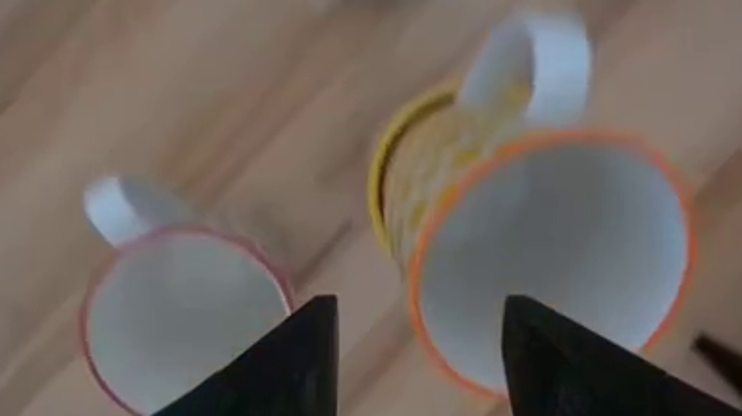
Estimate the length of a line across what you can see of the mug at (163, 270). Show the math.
True size ≈ 7.0 cm
Edges: (80, 336), (220, 227)
Size in the image = √((220 - 80)² + (336 - 227)²) = 177 px
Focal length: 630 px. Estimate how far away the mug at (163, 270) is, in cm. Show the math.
Distance = focal length × true size / size in the image = 630 × 7.0 / 177 = 24.9 cm
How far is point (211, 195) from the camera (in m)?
0.343
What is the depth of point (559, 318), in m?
0.095
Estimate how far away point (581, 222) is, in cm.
16.5
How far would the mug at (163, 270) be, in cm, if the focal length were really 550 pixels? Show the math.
Distance = focal length × true size / size in the image = 550 × 7.0 / 177 = 21.8 cm
